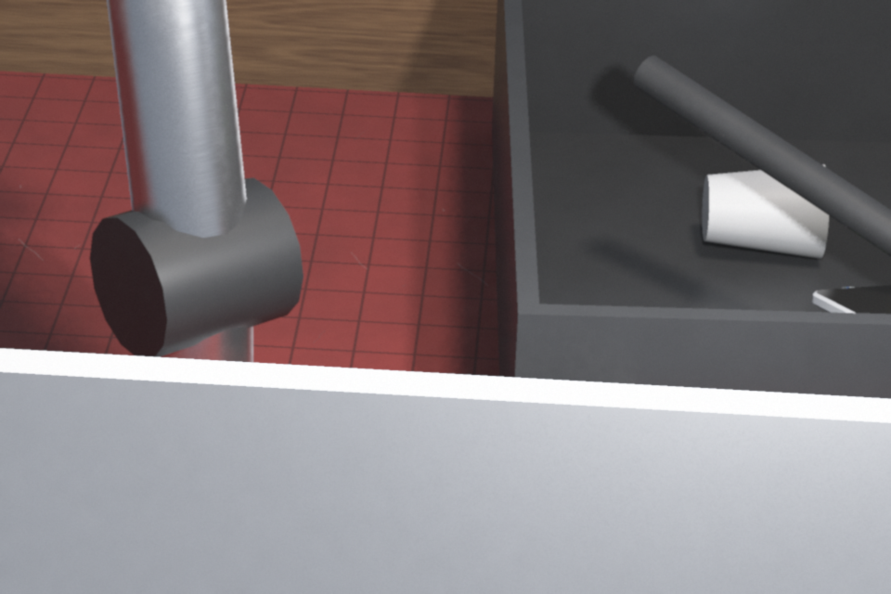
The cup located at (761,215) — depth?
1.92 meters
hey which is further back, the point at (678,213) or the point at (262,285)
the point at (678,213)
Tell me how far into the scene the point at (607,196) sits, measured from the camera.
2.03 meters
Tell me the distance from the viewpoint to the point at (433,6).
2.26 meters
need distance the point at (678,213) to the cup located at (761,215)
0.11 meters
please estimate depth for the point at (271,155)
2.08 meters
Give me the depth of the point at (570,187).
2.04 meters
